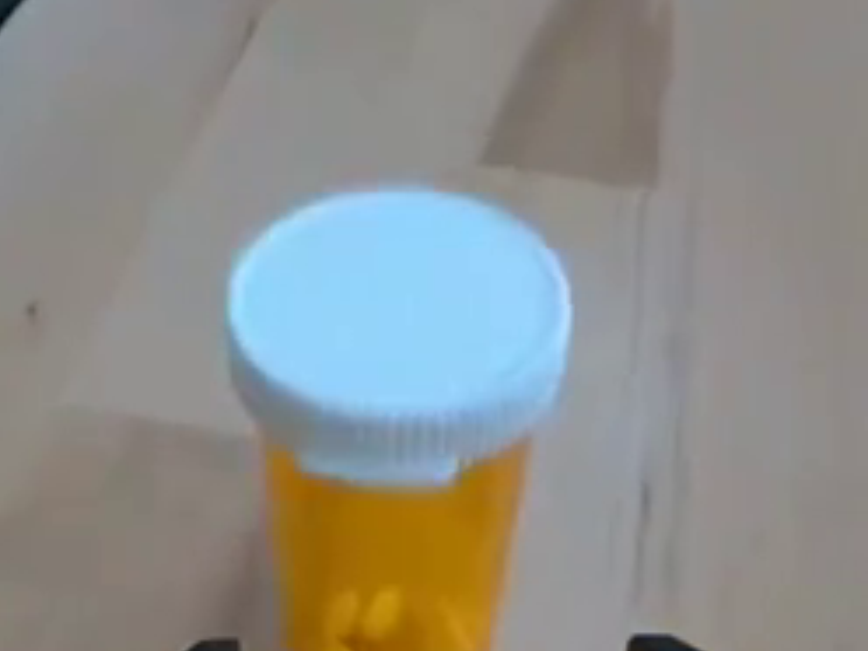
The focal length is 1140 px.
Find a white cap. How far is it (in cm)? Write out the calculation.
Location: (397, 288)
Edge pixels: (229, 336), (568, 336)
Span in pixels = 568 − 229 = 339 px
Real span ≈ 2.5 cm
Depth = focal length × real span / span in pixels = 1140 × 2.5 / 339 = 8.4 cm
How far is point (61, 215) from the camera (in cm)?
19.2
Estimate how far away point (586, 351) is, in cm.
17.0
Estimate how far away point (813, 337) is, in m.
0.17
